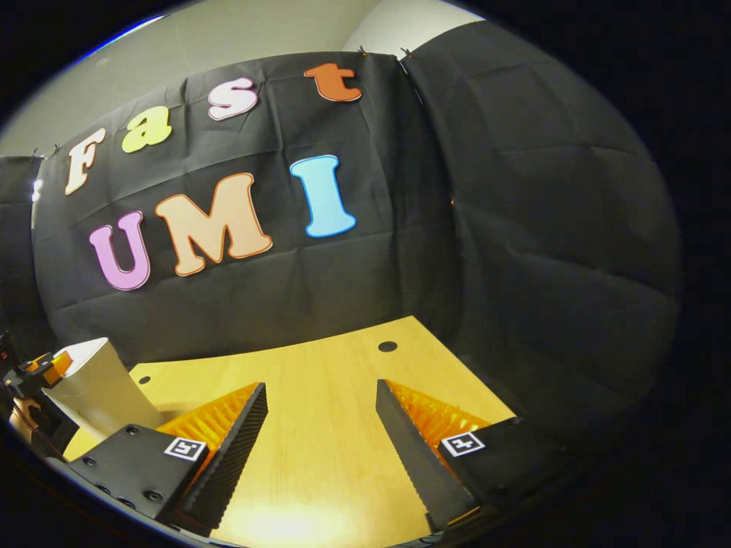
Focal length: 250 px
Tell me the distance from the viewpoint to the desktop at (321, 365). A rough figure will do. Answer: Its depth is about 24 inches.
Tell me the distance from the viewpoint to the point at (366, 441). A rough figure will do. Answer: Its depth is about 13 inches.
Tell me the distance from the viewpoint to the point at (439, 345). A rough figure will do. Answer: Its depth is about 25 inches.
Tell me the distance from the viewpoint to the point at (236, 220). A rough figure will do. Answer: Its depth is about 28 inches.
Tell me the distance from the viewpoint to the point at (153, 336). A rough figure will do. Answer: Its depth is about 25 inches.
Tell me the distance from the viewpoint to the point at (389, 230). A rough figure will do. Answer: Its depth is about 34 inches.
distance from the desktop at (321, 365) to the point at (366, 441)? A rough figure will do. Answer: They're about 12 inches apart.
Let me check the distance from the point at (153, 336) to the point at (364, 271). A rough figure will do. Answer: They're about 32 inches apart.
